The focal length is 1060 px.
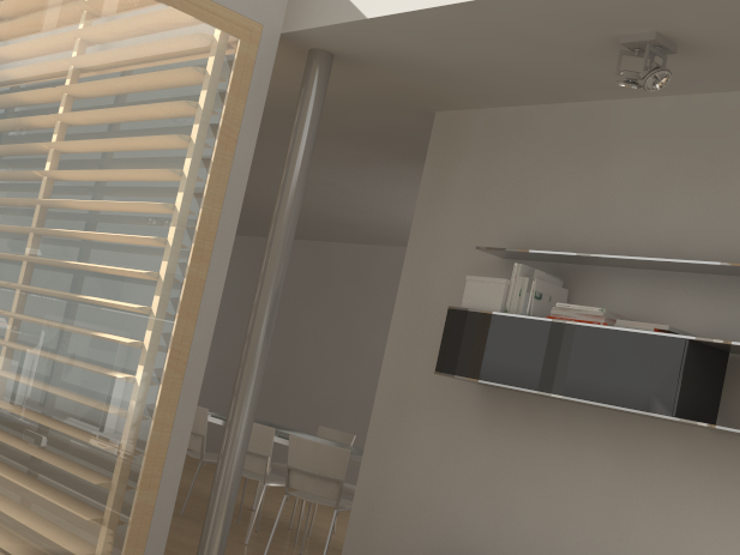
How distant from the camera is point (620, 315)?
4339 mm

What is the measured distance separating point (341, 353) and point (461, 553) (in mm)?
6619

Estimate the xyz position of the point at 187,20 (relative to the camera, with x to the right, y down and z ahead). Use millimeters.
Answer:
(-770, -1082, 4475)

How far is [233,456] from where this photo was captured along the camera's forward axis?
4730mm

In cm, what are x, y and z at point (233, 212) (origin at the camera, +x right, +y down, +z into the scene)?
(-61, -29, 470)

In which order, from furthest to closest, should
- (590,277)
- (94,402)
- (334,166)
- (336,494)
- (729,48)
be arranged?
(334,166) > (336,494) > (590,277) > (94,402) > (729,48)

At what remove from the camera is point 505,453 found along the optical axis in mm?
4765

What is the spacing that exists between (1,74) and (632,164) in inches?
103

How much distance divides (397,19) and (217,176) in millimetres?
1027

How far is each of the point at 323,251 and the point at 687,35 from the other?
829cm

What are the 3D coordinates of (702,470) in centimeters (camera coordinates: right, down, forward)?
(126, 73, 409)

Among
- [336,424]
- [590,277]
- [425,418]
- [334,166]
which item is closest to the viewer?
[590,277]

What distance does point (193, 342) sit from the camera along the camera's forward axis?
4604 millimetres

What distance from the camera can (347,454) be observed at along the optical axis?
22.0 ft

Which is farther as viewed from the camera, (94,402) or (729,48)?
(94,402)

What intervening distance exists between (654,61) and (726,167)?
2.13 feet

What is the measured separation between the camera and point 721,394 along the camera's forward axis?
4.10 meters

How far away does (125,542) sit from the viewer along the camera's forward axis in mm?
4443

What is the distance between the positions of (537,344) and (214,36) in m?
1.90

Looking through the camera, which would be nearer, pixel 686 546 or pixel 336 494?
pixel 686 546

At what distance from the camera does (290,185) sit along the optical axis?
191 inches

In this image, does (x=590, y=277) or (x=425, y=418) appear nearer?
(x=590, y=277)

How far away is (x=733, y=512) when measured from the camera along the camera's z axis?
13.0 ft
